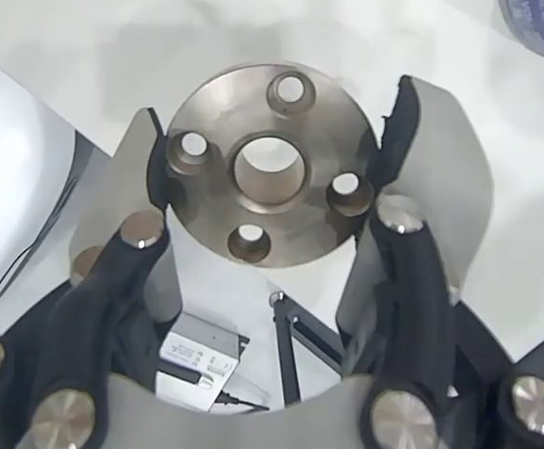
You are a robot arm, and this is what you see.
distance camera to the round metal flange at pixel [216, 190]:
0.113 m
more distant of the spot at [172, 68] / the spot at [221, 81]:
The spot at [172, 68]
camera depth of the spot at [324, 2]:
0.147 m
